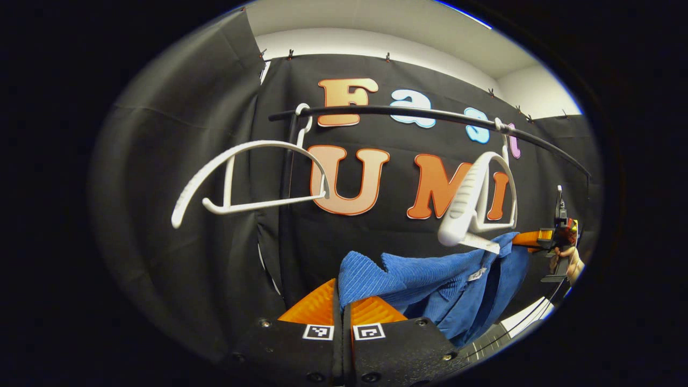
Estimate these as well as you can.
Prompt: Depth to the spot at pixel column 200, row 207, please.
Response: About 39.6 cm.

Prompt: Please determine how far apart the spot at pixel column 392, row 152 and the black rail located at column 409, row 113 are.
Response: About 46.3 cm.

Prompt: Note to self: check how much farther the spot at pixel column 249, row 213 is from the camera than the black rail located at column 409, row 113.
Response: About 46.4 cm.

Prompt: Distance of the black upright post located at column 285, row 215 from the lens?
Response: About 28.0 cm.

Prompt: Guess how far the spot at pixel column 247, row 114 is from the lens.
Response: About 62.5 cm.

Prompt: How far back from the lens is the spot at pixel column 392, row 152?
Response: About 66.3 cm.

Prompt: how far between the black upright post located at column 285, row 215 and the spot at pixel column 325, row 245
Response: About 53.8 cm.

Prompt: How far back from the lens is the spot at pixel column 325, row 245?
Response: About 76.7 cm.

